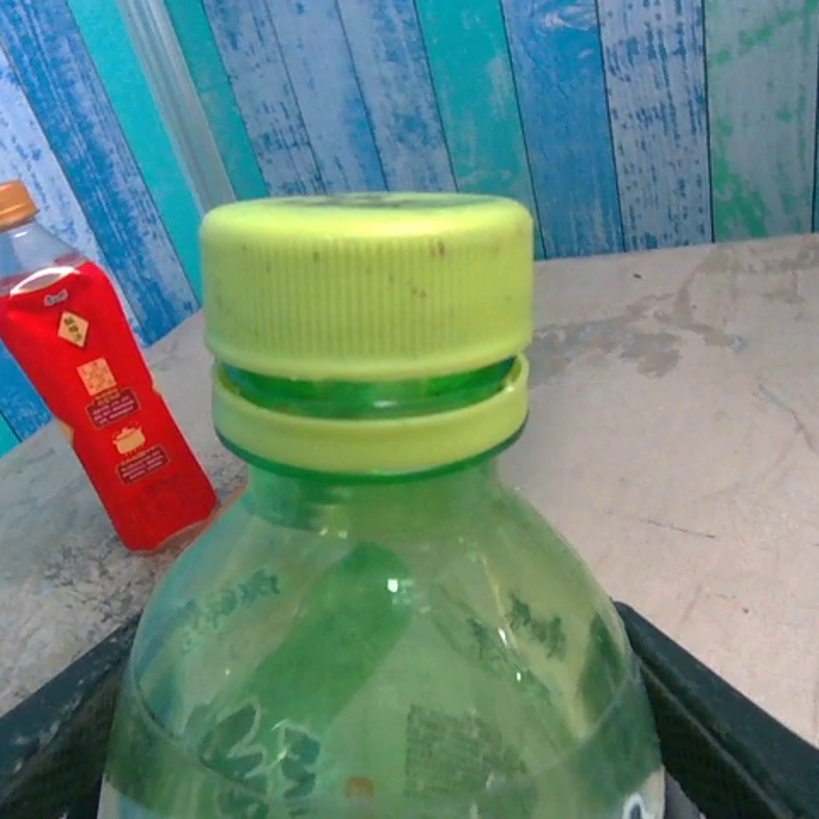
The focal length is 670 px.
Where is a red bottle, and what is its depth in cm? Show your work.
Location: (55, 306)
Edges: (38, 391), (132, 335)
Size in pixels = sqrt((132 - 38)**2 + (391 - 335)**2) = 109 px
True size ~ 5.6 cm
Depth = focal length * true size / size in pixels = 670 * 5.6 / 109 = 34.4 cm
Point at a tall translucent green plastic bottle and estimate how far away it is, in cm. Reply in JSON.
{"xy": [381, 640], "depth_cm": 6.3}
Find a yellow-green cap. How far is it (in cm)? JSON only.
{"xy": [354, 289], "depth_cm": 5.6}
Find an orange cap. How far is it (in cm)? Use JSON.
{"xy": [2, 205], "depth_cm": 32.1}
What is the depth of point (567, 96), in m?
0.615
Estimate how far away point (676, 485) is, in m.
0.335
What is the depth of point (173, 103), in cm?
78.1
